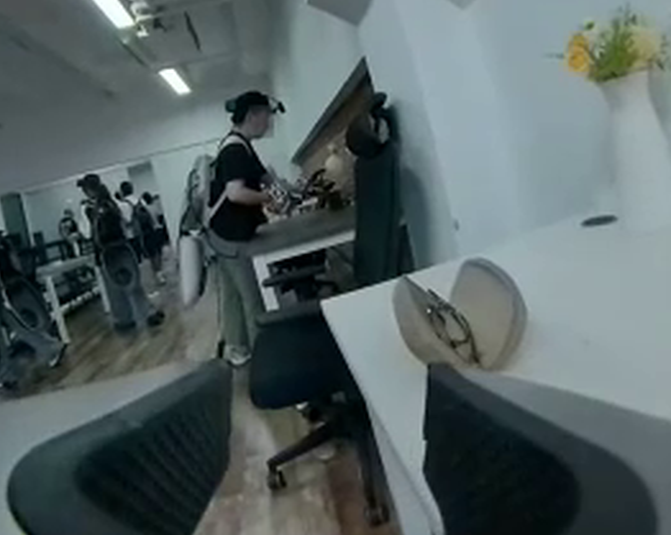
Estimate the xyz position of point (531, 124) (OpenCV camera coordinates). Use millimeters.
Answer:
(485, -332, 838)

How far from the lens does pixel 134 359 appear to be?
9.420 ft

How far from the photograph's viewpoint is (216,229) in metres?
2.026

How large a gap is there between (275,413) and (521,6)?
181.6 cm

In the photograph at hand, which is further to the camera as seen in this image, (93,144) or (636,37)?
(93,144)

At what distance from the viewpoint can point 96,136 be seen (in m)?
4.098

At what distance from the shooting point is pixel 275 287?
5.340 feet

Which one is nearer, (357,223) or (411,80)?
(411,80)

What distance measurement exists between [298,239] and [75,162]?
403.9cm

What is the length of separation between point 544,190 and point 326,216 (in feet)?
4.551

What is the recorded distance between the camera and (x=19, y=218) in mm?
3996

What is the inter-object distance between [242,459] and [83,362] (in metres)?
2.254

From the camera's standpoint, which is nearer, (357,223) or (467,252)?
(467,252)

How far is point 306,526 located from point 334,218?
138.0 centimetres

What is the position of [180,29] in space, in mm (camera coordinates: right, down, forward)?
(-1767, -2600, 3565)

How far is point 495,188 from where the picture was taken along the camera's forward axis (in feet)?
3.301

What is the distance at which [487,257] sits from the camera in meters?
0.661

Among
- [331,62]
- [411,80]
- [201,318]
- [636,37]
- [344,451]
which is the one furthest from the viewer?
[201,318]

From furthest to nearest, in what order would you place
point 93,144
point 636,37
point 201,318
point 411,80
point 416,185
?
point 93,144, point 201,318, point 416,185, point 411,80, point 636,37

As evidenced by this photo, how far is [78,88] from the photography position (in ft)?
12.803

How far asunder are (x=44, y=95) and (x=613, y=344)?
222.56 inches

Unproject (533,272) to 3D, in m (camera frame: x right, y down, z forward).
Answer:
(0.287, 0.016, 0.533)

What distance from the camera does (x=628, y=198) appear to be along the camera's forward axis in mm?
518
